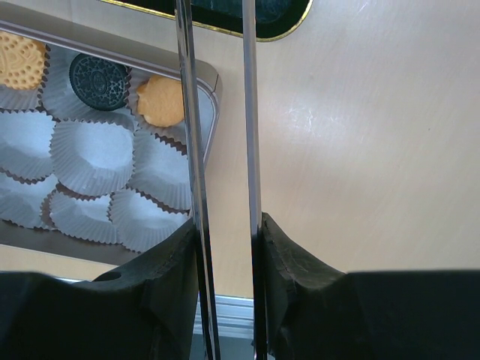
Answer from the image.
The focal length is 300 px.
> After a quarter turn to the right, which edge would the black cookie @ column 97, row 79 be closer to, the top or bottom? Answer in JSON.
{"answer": "top"}
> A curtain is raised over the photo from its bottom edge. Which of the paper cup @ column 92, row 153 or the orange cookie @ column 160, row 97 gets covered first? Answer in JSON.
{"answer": "the paper cup"}
